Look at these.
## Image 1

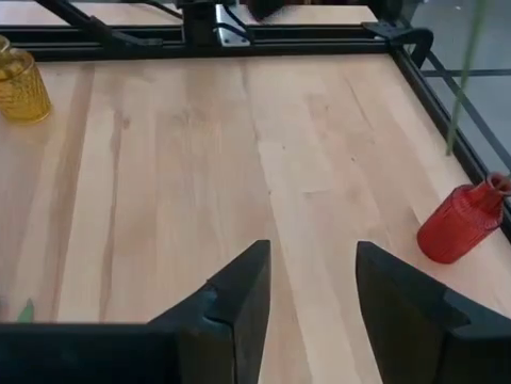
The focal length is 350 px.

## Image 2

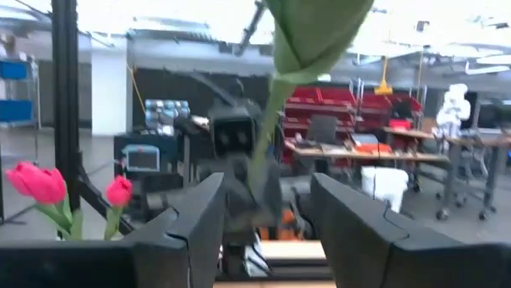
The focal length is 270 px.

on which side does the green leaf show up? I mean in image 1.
left
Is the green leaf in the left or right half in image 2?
left
